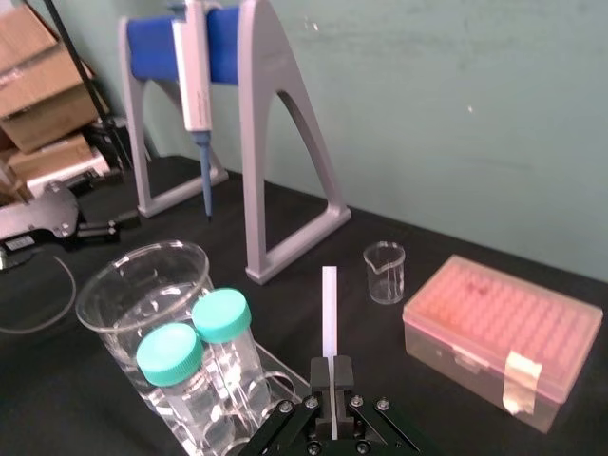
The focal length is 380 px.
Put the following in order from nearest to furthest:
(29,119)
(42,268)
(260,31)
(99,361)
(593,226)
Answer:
(260,31) → (99,361) → (42,268) → (593,226) → (29,119)

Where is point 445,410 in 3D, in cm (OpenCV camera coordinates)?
(10.3, 13.2, 27.8)

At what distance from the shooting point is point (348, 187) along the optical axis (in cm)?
91.2

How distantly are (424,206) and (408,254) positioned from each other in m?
0.386

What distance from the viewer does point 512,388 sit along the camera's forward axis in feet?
0.819

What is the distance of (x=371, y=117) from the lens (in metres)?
0.752

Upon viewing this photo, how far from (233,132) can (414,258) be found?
838 mm

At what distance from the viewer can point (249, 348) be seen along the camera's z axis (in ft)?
0.793

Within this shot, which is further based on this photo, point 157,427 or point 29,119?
point 29,119

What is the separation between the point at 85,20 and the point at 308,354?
1664 millimetres

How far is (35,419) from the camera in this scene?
0.325 m

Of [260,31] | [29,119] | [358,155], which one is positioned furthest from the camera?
[29,119]

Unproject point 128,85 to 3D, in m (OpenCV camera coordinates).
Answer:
(-0.250, -0.207, 0.518)

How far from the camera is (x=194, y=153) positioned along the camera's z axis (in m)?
1.415

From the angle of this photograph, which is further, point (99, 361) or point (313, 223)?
point (313, 223)

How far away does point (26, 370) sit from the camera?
37.4 cm

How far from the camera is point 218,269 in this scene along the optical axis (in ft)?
1.528

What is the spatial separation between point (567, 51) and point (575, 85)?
46 mm

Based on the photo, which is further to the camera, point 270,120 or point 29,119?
point 29,119

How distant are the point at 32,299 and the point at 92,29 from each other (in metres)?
1.365

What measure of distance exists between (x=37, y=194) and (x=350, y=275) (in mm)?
1560

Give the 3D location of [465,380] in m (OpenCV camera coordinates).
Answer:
(0.121, 0.112, 0.285)

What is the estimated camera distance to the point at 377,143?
2.555 ft
